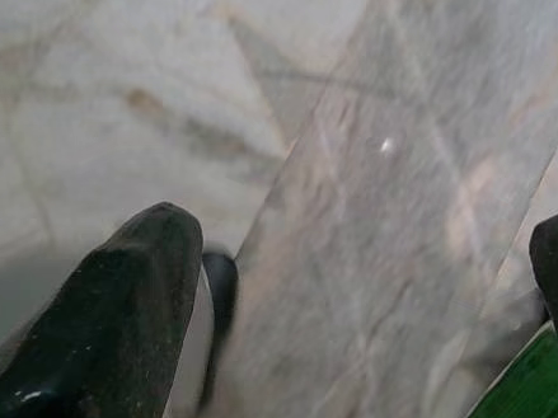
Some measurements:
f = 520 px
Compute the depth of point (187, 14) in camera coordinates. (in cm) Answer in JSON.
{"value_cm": 65.1}
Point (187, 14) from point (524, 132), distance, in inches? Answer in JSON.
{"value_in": 18.5}
